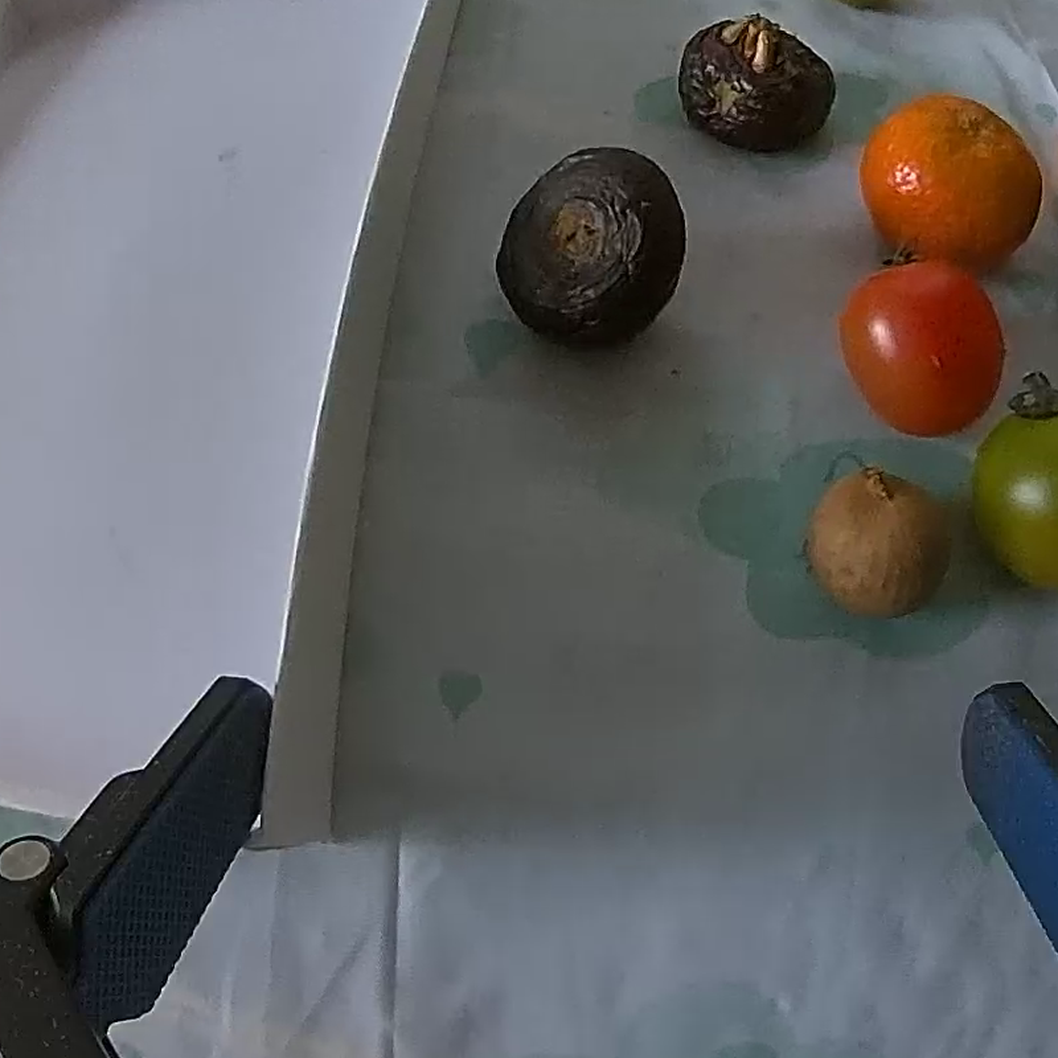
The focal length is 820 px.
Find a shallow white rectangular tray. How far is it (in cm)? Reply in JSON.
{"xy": [87, 348], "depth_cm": 16.7}
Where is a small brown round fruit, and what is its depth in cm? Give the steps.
Location: (877, 527)
Opposite edges: (846, 612), (906, 480)
Apparent span = sqrt((906 - 846)^2 + (612 - 480)^2) = 145 px
Actual span: about 2.4 cm
Distance from the camera = focal length * actual span / apparent span = 820 * 2.4 / 145 = 13.6 cm
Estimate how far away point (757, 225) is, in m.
0.183
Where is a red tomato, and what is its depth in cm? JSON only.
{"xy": [921, 348], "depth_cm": 13.9}
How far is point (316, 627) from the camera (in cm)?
12.3
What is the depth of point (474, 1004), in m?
0.111
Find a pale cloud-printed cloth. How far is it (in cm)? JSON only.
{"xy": [643, 930], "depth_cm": 11.7}
